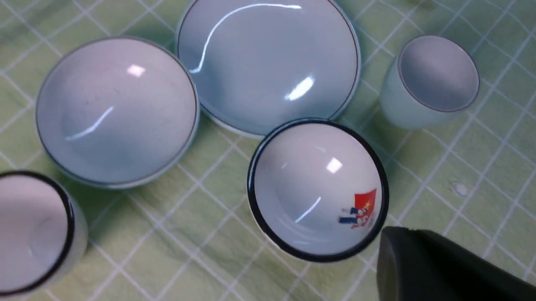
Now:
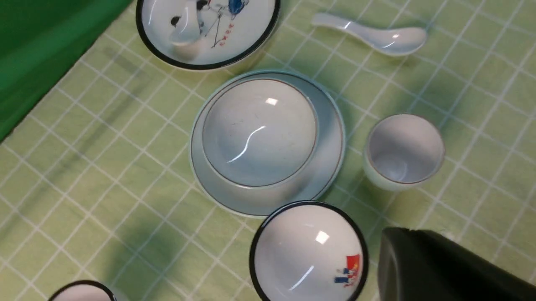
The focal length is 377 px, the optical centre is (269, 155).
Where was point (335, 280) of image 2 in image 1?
[339, 220]
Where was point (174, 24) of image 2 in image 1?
out of view
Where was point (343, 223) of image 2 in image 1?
[361, 151]
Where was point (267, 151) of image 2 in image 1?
[268, 67]
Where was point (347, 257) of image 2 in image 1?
[356, 196]
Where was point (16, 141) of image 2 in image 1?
out of view
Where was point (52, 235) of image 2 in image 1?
out of view
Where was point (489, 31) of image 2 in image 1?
out of view
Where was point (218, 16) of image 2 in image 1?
out of view
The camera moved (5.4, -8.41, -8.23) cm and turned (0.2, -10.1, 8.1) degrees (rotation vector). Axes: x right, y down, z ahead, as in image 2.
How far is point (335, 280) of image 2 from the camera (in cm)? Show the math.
In image 1: (339, 220)
Lens distortion: small
With the camera's turn undone = (339, 220) rotated by (-0.2, 10.1, -8.1) degrees = (420, 209)
Disparity in x = 420 - 335 = 85 px
Pixels from centre = 420 - 269 = 151 px
Depth = (focal length × move right - pixels from centre × move ahead) / disparity = (377 × 5.4 - 151 × (-8.23)) / 85 = (2035.8 - (-1242.73)) / 85 = 3278.53 / 85 = 38.6 cm
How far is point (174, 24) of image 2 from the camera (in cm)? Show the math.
In image 1: out of view, so can't triangulate
Estimated depth ≈ 50.7 cm
